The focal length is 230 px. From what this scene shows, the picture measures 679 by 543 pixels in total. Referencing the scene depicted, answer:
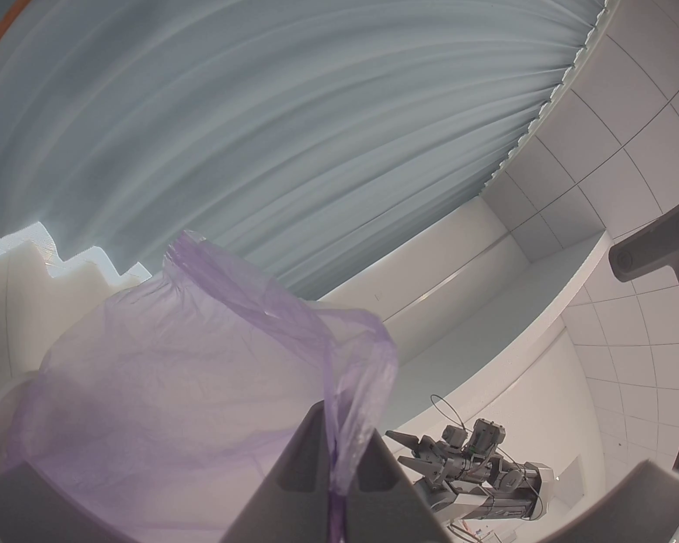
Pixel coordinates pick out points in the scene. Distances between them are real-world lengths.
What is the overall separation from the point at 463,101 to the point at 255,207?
95.0 centimetres

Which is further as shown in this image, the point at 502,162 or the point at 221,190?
the point at 502,162

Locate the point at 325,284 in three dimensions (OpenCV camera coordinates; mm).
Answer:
(-119, 115, 1991)

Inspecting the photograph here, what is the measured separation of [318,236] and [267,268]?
30.7cm

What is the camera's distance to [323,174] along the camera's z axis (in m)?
0.759

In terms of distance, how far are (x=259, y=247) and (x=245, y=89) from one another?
63.4 centimetres

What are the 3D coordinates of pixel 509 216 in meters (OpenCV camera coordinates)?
(1.900, -0.635, 2.159)

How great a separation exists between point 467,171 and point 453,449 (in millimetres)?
1822

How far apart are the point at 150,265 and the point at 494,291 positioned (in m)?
2.840

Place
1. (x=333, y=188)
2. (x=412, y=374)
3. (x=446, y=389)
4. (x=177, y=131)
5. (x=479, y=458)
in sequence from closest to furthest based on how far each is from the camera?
(x=479, y=458), (x=177, y=131), (x=333, y=188), (x=446, y=389), (x=412, y=374)

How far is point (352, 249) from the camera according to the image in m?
1.579

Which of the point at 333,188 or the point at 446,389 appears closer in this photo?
the point at 333,188

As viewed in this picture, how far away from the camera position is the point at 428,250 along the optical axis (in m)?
2.298

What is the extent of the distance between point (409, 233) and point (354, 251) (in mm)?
740

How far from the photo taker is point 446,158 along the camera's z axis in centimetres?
116.4

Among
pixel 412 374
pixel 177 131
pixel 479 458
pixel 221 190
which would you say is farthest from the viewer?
pixel 412 374

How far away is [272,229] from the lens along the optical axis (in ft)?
2.889

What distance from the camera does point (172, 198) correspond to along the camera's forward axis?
0.509 meters

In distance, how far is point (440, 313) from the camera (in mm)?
2192

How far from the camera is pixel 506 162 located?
70.95 inches

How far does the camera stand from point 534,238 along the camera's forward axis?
1973mm

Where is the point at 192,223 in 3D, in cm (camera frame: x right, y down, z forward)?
(-44.7, -15.2, 60.5)

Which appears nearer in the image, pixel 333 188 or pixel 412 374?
pixel 333 188
